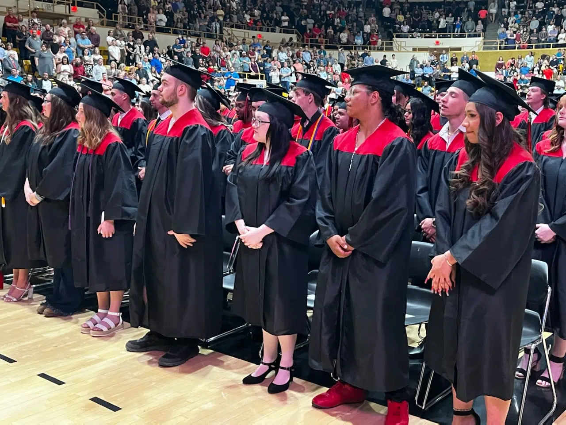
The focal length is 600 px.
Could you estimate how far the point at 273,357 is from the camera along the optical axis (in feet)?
12.9

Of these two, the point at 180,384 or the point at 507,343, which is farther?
the point at 180,384

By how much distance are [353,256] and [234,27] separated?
24.1m

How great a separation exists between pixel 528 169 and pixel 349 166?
3.19 feet

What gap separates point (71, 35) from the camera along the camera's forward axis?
17203 millimetres

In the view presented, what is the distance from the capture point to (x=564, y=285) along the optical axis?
3.75 meters

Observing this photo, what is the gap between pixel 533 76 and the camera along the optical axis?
7094 millimetres

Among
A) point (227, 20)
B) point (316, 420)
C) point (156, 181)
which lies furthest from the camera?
point (227, 20)

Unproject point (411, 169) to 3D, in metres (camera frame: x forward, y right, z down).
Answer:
(3.31, 0.71, -0.24)

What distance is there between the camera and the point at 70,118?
5191 millimetres

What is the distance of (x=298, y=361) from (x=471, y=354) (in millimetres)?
1641

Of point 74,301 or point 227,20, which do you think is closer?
point 74,301

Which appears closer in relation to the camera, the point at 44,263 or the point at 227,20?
the point at 44,263

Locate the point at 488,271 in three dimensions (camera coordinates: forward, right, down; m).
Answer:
(2.80, 0.95, 0.27)

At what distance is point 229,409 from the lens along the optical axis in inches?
139

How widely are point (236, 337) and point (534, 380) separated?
217 cm

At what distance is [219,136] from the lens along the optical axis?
18.8 ft

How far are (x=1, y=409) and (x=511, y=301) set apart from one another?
2885 millimetres

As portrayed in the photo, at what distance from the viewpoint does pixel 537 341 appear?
10.8ft

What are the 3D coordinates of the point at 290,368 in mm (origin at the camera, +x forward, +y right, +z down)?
(3836, 49, 995)

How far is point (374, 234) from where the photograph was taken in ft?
10.6

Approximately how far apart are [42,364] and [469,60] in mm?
24810

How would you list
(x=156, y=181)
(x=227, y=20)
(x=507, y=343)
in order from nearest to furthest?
(x=507, y=343) < (x=156, y=181) < (x=227, y=20)
